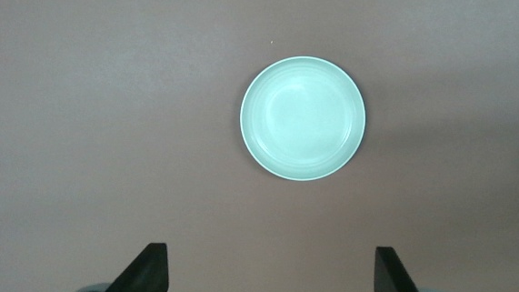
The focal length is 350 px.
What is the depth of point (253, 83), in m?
0.53
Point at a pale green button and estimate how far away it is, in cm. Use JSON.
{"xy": [302, 110], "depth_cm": 55.2}
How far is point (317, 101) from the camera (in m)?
0.55
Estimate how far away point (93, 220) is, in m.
0.59
